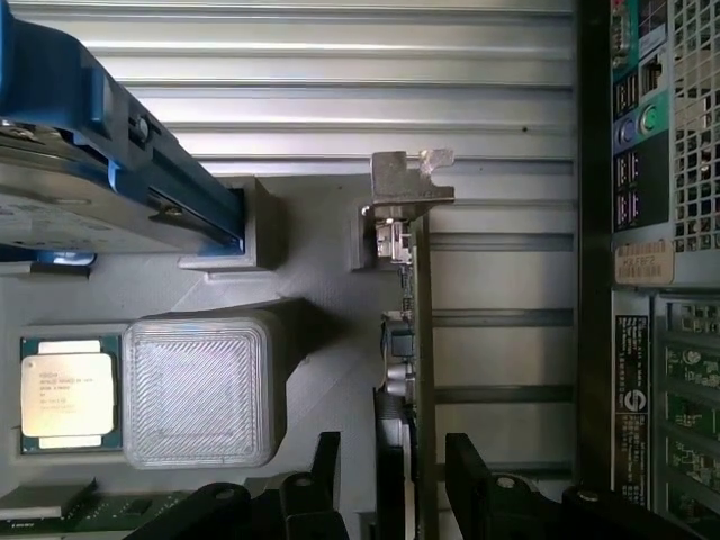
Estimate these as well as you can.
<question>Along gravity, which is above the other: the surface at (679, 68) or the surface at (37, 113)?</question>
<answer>The surface at (37, 113).</answer>
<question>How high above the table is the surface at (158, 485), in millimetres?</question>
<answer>0 mm.</answer>
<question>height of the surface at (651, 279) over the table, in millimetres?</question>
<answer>48 mm.</answer>
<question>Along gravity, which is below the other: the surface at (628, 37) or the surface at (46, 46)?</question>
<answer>The surface at (628, 37).</answer>
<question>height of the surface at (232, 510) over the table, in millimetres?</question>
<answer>131 mm.</answer>
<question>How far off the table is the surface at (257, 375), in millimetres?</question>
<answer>141 mm.</answer>
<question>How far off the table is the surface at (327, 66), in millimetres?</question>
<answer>0 mm.</answer>
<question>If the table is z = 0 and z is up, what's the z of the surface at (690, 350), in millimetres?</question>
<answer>40 mm.</answer>
